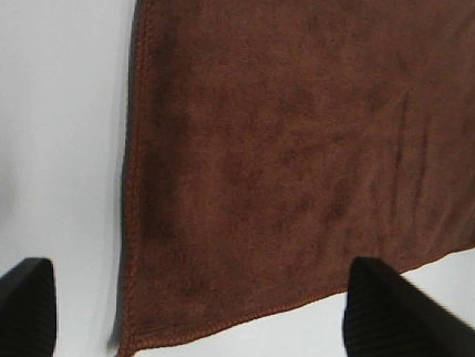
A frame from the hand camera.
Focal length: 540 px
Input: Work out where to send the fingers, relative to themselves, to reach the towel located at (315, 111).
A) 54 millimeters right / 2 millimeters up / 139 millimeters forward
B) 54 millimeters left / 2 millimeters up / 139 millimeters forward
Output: A
